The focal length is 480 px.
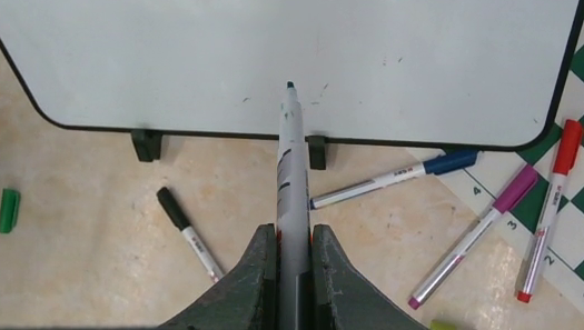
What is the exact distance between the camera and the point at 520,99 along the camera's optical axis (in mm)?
315

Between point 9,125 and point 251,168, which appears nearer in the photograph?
point 251,168

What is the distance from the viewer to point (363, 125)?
1.187 feet

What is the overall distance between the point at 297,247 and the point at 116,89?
0.320 meters

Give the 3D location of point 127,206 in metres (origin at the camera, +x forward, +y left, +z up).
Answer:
(0.442, 0.149, -0.037)

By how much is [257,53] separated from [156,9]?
0.075 m

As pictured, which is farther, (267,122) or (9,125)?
(9,125)

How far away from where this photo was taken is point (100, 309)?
0.441 m

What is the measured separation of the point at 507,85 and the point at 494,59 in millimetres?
22

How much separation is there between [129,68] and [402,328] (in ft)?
1.151

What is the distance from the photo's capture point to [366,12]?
30.0cm

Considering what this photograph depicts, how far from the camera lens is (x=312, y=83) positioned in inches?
13.66

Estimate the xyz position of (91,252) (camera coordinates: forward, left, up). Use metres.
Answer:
(0.447, 0.183, -0.080)

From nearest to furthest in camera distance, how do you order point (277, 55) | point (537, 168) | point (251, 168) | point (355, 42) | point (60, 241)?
point (355, 42)
point (277, 55)
point (537, 168)
point (251, 168)
point (60, 241)

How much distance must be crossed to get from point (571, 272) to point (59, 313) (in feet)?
1.442

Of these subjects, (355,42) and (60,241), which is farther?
(60,241)

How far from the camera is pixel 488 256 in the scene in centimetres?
36.6

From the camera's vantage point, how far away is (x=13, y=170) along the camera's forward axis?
47.3 cm

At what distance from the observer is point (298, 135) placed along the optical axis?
0.162 metres

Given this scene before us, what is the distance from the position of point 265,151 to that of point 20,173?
24.5cm

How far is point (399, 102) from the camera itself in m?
0.340

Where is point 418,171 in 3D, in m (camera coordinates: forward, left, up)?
(0.374, -0.100, -0.005)

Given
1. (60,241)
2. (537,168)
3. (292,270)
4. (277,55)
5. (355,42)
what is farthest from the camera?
(60,241)
